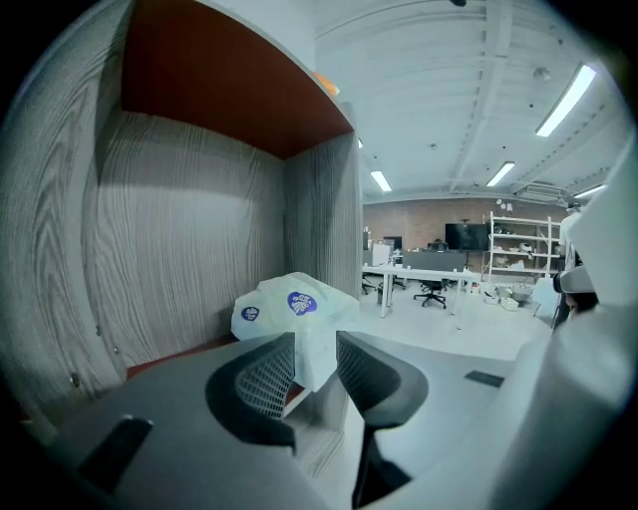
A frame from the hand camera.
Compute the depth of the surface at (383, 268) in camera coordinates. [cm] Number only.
220.9

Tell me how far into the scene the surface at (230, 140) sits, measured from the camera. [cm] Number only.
15.4

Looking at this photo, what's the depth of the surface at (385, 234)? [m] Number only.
5.070

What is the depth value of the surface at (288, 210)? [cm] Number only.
23.6

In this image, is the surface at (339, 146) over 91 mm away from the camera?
Yes.

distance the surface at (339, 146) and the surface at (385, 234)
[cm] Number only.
543.5

